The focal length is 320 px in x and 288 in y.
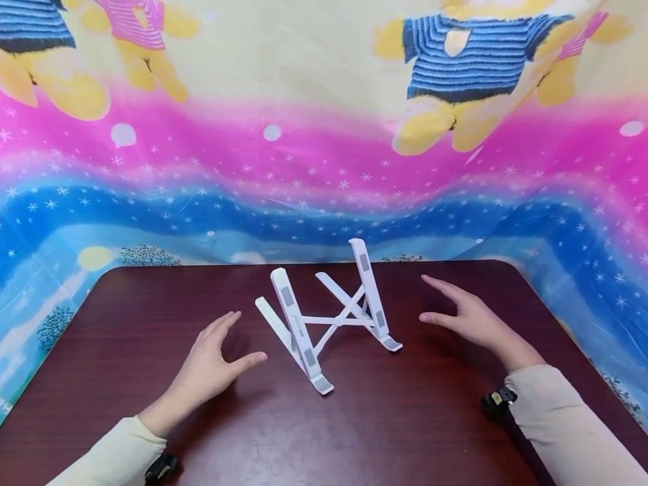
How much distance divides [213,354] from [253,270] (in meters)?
0.321

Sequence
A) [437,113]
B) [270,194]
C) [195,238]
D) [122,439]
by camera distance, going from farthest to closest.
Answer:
[195,238], [270,194], [437,113], [122,439]

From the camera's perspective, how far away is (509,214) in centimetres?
70.1

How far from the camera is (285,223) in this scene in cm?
63.5

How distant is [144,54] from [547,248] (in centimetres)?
87.4

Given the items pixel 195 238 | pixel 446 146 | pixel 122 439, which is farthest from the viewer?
pixel 195 238

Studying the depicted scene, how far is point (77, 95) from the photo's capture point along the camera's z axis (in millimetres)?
430

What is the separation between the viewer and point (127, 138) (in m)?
0.497

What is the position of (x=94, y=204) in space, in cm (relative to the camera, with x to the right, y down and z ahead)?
(-45.6, -8.6, 60.0)

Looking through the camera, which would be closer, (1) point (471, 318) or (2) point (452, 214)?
(1) point (471, 318)

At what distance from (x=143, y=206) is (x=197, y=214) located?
103 millimetres

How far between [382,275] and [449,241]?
0.179 metres

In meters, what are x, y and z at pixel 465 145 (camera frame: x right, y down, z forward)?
(0.223, -0.172, 0.519)

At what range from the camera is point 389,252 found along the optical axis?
783 mm

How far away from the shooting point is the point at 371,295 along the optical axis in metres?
0.592

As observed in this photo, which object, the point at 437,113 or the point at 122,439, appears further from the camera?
the point at 437,113

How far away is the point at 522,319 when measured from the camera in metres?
0.764

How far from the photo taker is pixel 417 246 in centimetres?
77.7

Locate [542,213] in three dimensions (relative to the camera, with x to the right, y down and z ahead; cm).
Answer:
(46.4, -6.9, 71.4)

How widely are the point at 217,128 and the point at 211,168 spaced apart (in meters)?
0.102

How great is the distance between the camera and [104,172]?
52.2cm

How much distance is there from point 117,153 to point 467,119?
546mm

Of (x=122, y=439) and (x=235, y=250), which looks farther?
(x=235, y=250)
